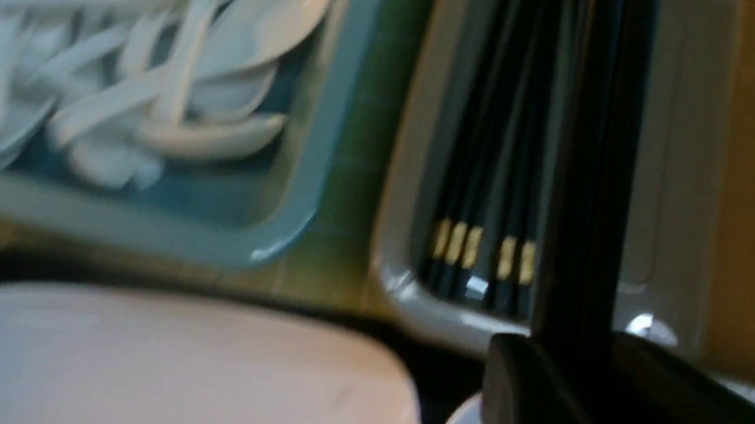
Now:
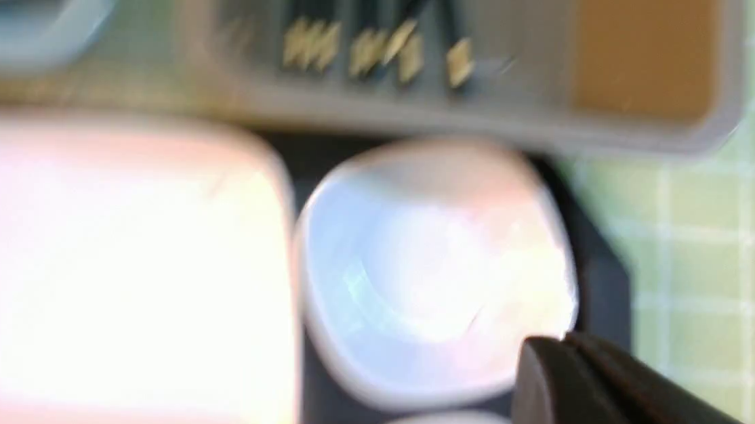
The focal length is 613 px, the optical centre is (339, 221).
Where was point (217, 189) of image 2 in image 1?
[343, 405]
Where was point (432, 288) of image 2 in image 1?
out of view
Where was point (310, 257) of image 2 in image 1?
out of view
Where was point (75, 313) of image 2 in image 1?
out of view
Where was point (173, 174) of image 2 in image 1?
[301, 384]
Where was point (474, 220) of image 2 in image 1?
out of view
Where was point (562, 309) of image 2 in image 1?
out of view
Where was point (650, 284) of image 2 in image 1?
out of view
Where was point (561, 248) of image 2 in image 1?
out of view
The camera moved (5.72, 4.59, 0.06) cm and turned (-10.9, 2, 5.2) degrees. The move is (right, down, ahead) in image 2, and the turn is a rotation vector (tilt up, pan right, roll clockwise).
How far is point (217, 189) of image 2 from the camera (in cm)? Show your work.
In image 1: (343, 405)
Lens distortion: small
Corrected for the turn = (343, 405) rotated by (10.9, -2, -5.2) degrees = (333, 283)
Parallax in x = 333 - 217 = 116 px
Pixels from centre = 333 - 339 = -6 px
Depth = (focal length * move right - pixels from centre * move ahead) / parallax = (613 * 5.72 - (-6) * 0.06) / 116 = (3506.36 - (-0.36)) / 116 = 3506.72 / 116 = 30.2 cm
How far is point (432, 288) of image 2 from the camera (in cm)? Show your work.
In image 1: out of view, so can't triangulate
Depth ≈ 31.8 cm
